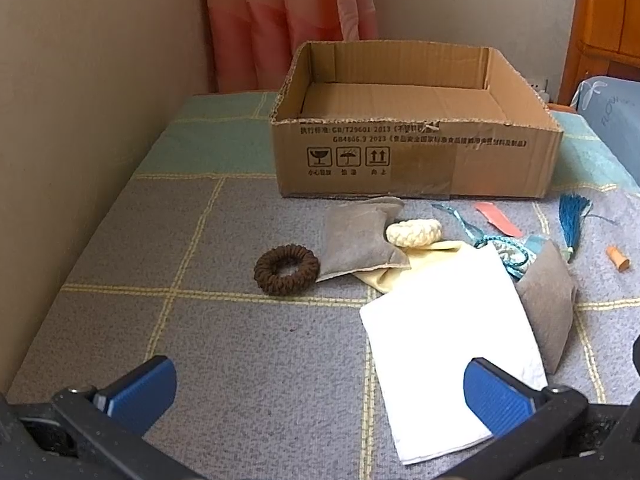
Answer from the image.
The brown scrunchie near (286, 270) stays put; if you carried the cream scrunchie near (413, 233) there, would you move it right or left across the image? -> left
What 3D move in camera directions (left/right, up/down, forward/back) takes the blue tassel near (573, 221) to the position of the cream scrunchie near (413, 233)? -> 16.2 centimetres left, 1.5 centimetres down, 4.7 centimetres back
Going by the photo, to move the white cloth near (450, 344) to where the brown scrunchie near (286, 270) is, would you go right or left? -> left
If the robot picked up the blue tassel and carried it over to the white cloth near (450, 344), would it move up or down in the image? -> down
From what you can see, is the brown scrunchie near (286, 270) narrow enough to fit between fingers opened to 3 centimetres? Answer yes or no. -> no
